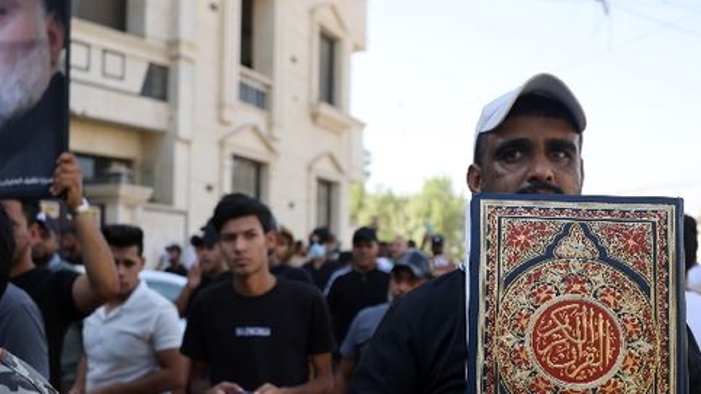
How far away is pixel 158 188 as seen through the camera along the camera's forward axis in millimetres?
18527

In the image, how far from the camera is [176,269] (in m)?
13.8

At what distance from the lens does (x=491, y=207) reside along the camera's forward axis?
4.94 feet

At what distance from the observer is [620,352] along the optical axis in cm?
141

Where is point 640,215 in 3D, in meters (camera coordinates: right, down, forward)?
(0.53, 0.04, 1.48)

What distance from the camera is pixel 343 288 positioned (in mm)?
8328

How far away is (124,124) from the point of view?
1773 centimetres

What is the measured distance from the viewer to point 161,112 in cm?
1840

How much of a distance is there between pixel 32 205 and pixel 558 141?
4.34 m

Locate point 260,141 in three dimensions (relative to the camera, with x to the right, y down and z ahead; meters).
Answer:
(-2.42, -1.47, 21.81)

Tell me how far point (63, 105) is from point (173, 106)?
49.8 ft

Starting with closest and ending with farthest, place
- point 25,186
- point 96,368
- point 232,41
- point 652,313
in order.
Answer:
point 652,313 < point 25,186 < point 96,368 < point 232,41

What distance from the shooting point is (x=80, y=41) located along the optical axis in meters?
16.6

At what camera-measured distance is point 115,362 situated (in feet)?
14.4

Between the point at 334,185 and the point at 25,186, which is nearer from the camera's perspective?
the point at 25,186

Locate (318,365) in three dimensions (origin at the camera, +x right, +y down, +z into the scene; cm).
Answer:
(-16, 86, 407)

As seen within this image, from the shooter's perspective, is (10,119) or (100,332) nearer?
(10,119)

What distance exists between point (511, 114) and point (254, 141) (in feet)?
65.2

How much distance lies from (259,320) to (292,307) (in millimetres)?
180

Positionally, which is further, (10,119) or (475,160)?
(10,119)

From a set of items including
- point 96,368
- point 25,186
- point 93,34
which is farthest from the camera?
point 93,34

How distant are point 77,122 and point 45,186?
47.4 ft

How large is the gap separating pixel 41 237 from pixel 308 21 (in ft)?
66.5
